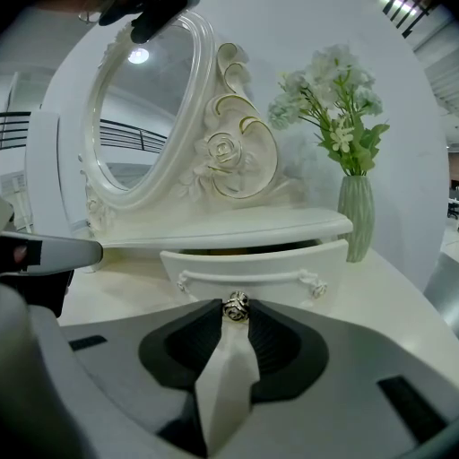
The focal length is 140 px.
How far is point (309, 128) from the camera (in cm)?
20.7
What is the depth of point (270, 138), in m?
0.179
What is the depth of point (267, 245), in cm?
9.8
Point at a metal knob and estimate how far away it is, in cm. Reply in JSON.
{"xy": [235, 306], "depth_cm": 8.0}
